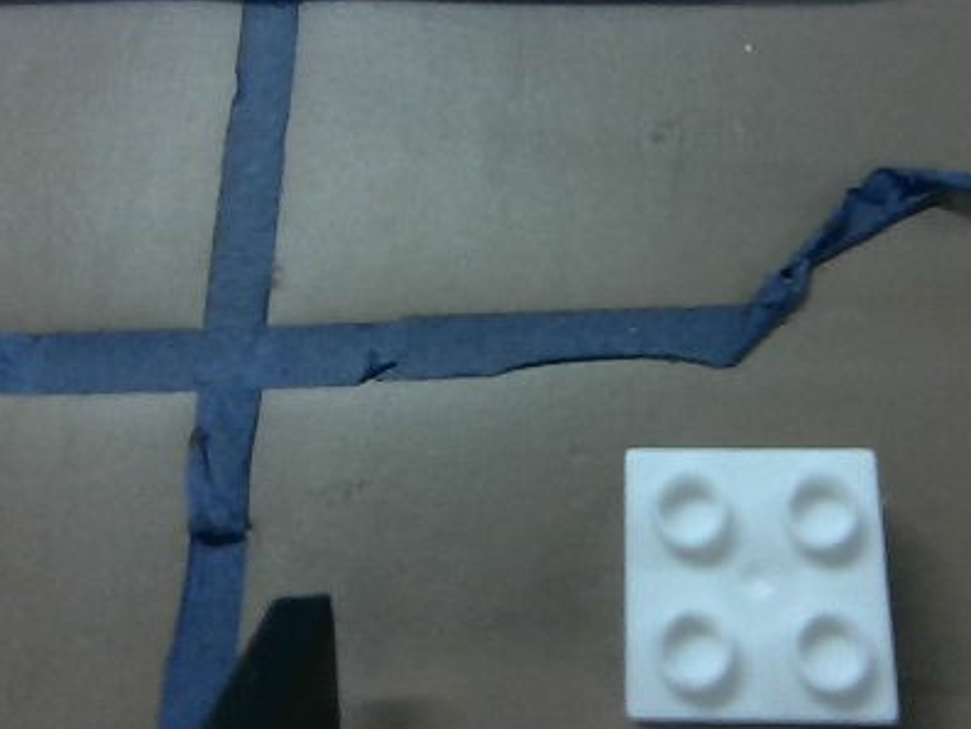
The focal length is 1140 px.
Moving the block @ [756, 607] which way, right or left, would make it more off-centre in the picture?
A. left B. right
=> B
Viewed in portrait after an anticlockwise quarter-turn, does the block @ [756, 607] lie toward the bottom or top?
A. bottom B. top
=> B
